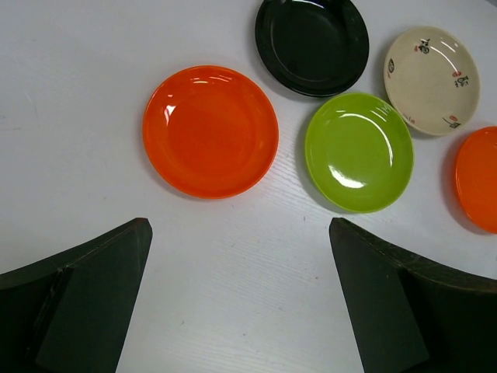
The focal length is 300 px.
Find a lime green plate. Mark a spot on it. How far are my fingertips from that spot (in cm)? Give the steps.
Where the fingertips would meet: at (238, 224), depth ≈ 14.9 cm
Lime green plate: at (359, 151), depth ≈ 38.7 cm
Ahead = object depth − fingertip depth = 38.7 − 14.9 = 23.8 cm
Right of the fingertips ≈ 14.4 cm
Down from the fingertips ≈ -6.6 cm
Distance = √(ahead² + right² + down²) = √(23.8² + 14.4² + (-6.6)²) = 28.6 cm
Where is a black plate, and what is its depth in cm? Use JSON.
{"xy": [312, 43], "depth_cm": 38.0}
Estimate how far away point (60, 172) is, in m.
0.315
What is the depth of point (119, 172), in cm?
32.7
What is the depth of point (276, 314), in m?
0.354
